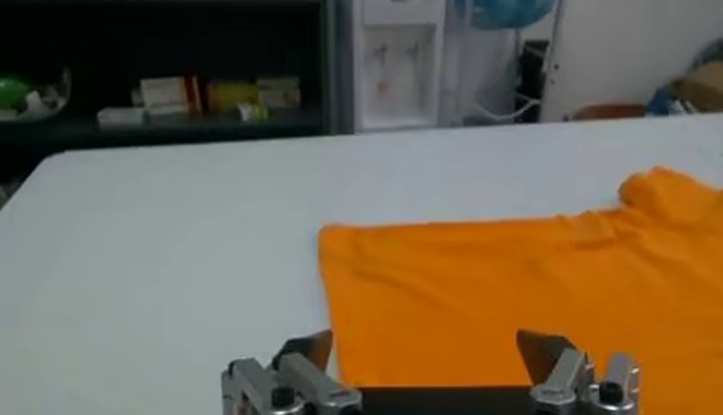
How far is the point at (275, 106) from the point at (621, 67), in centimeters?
around 153.3 cm

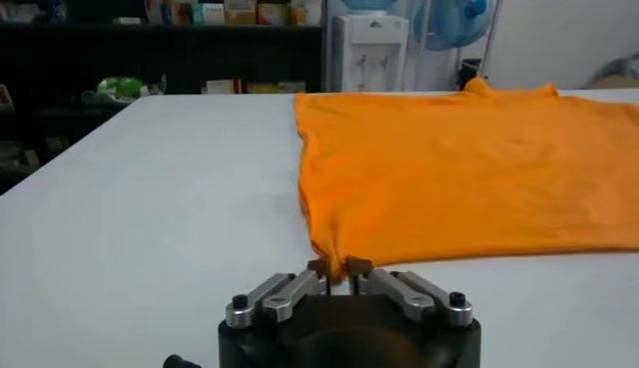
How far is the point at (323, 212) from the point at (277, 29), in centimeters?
around 142.0 cm

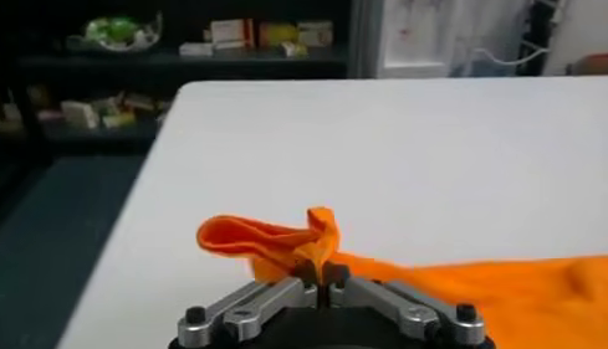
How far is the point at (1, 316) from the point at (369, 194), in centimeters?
around 134.0 cm

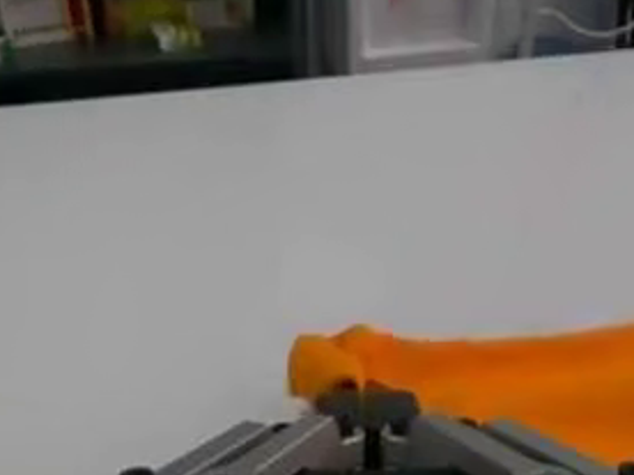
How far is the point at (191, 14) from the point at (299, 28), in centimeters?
around 22.6 cm

